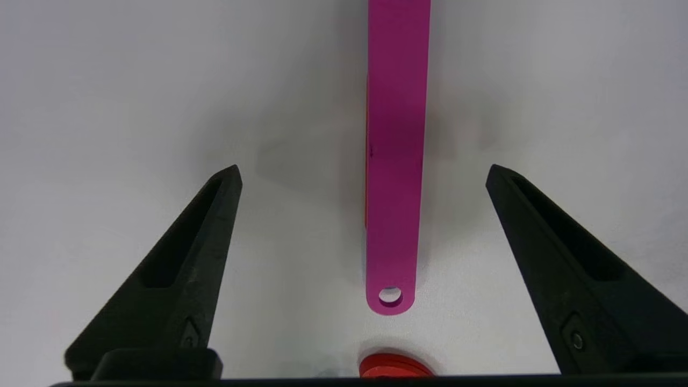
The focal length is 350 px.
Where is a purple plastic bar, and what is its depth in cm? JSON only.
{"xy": [398, 16], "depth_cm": 11.0}
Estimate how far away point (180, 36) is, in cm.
12.5
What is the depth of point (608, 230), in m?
0.146
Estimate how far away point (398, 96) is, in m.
0.118
